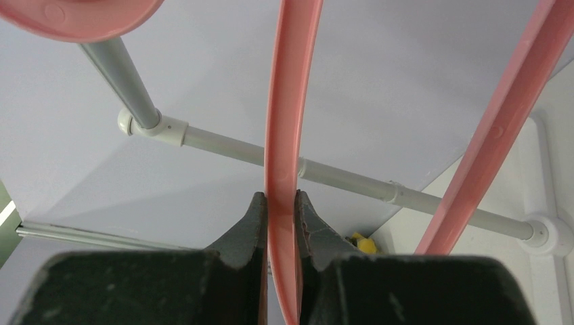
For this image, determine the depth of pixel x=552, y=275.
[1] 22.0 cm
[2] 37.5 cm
2

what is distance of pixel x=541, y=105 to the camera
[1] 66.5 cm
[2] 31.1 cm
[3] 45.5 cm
3

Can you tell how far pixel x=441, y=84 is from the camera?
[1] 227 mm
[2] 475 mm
2

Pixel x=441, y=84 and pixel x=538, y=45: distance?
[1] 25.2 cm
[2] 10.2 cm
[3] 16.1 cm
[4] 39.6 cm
4

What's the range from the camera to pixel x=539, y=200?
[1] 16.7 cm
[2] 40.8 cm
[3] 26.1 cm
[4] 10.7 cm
2

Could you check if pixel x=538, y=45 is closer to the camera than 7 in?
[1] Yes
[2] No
1

